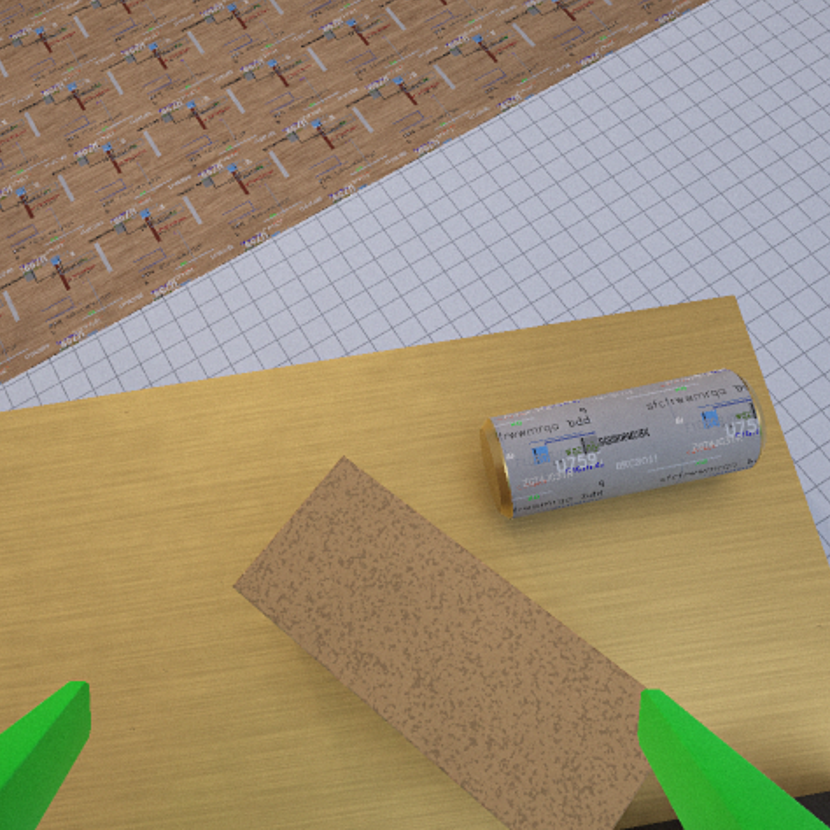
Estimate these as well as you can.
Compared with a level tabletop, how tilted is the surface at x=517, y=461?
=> 13°
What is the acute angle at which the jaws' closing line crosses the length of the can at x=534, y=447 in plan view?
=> 12°
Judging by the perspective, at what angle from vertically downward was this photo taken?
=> 21°
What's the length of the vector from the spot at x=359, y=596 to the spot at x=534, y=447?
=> 0.12 m
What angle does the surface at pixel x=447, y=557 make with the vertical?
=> 90°
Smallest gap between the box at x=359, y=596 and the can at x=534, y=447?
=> 0.04 m
